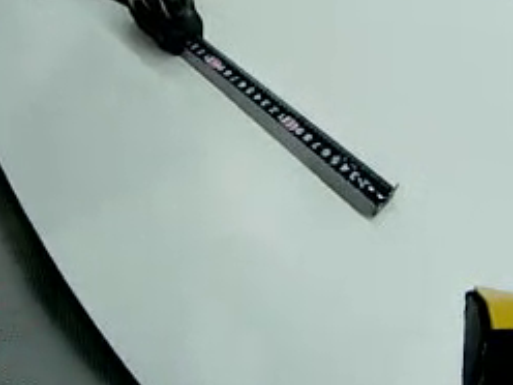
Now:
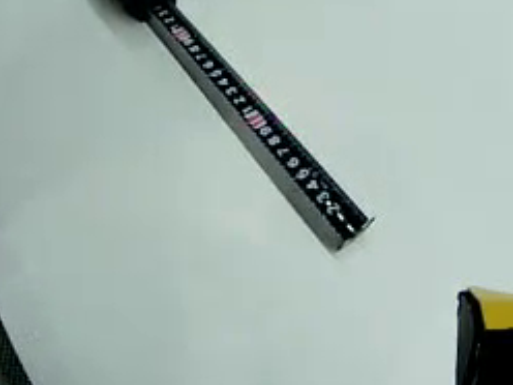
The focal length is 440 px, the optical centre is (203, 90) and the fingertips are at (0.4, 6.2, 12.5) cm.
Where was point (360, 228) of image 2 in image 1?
[389, 195]
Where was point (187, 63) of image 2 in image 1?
[223, 86]
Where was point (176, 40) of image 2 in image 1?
[211, 68]
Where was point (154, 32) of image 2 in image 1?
[188, 63]
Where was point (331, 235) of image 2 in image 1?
[365, 204]
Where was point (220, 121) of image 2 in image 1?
[259, 129]
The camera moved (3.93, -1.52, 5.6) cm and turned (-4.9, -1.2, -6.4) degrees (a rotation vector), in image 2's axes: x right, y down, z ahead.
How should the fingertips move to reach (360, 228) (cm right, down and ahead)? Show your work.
In image 1: (389, 195)
Lens distortion: large, but it has little effect on this depth
With the camera's turn undone = (389, 195) rotated by (4.9, 1.2, 6.4) degrees = (386, 177)
Shift in y = 177 - 228 = -51 px
Pixels from centre = 177 - 90 = 87 px
Depth = (focal length * move down - pixels from centre * move ahead) / shift = (440 * (-1.52) - 87 * 5.6) / (-51) = (-668.8 - 487.2) / (-51) = -1156 / (-51) = 22.7 cm
Right of the camera: about 8.8 cm
Down from the camera: about 7.8 cm
From the fingertips = (right, down, depth) - fingertips = (8.8, 7.8, 22.7) - (0.4, 6.2, 12.5) = (8.4, 1.6, 10.2) cm
If I closed now, would that point be between the fingertips? no
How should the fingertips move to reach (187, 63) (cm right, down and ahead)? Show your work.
In image 1: (223, 86)
Lens distortion: small
With the camera's turn undone = (223, 86) rotated by (4.9, 1.2, 6.4) degrees = (235, 51)
Shift in x = 235 - 187 = 48 px
Pixels from centre = 235 - 203 = 32 px
Depth = (focal length * move right - pixels from centre * move ahead) / shift = (440 * 3.93 - 32 * 5.6) / 48 = (1729.2 - 179.2) / 48 = 1550 / 48 = 32.3 cm
Right of the camera = (x - centre x) * depth / focal length = (187 - 203) * 32.3 / 440 = -1.2 cm
Down from the camera = (y - centre y) * depth / focal length = (63 - 90) * 32.3 / 440 = -2.0 cm
From the fingertips = (right, down, depth) - fingertips = (-1.2, -2.0, 32.3) - (0.4, 6.2, 12.5) = (-1.6, -8.2, 19.8) cm
If I closed now, would that point be between the fingertips? no
